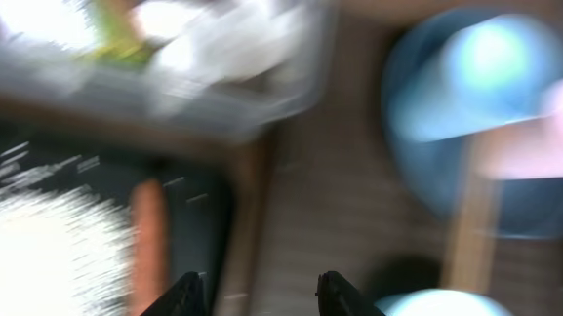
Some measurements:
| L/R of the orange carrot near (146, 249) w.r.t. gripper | left |
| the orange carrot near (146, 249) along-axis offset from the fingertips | 101mm |
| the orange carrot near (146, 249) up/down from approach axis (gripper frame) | 68mm down |
